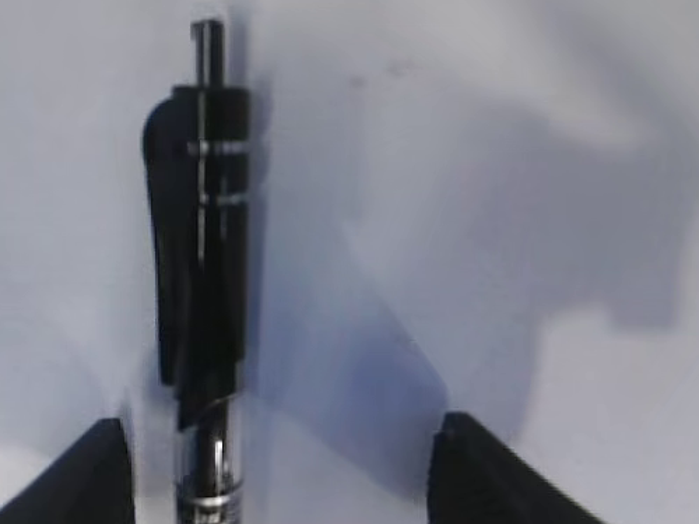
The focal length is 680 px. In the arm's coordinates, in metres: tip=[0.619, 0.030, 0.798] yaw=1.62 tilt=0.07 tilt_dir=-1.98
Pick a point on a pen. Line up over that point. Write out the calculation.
Pen: at (207, 361)
Where the gripper would land: (276, 431)
Gap right in the image ≈ -0.011 m
Gap up in the image ≈ 0.018 m
Image right, in the arm's axes = (cos(yaw), sin(yaw)) = (cos(1.62), sin(1.62)) = (-0.049, 0.999)
Image up, in the arm's axes = (-sin(yaw), cos(yaw)) = (-0.999, -0.049)
Move = gap right × image right + gap up × image up = -0.011 × (-0.049, 0.999) + 0.018 × (-0.999, -0.049) = (-0.017, -0.012) m
Target = tip + move = (0.619, 0.030) + (-0.017, -0.012) = (0.602, 0.018) m
Distance to move = √((-0.017)² + (-0.012)²) = 0.021 m
Lined up already (within 0.02 m)? 0.021 ≥ 0.02, so no
